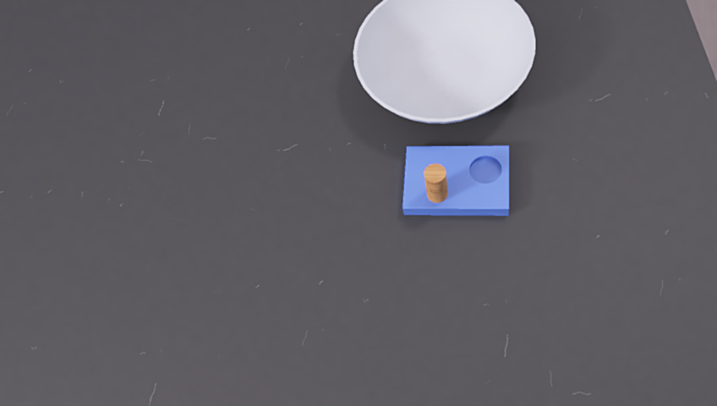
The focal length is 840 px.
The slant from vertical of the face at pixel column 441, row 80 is 90 deg.
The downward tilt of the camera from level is 60 deg.
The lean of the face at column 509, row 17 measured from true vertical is 34 deg.
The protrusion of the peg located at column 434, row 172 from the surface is 3.6 centimetres.
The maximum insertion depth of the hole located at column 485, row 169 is 0.5 centimetres.
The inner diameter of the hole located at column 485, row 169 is 2.9 centimetres.
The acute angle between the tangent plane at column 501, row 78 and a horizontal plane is 35 deg.
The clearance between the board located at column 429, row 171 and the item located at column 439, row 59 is 2.1 centimetres.
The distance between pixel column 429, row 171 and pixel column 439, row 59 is 15.9 centimetres.
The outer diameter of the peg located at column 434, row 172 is 1.9 centimetres.
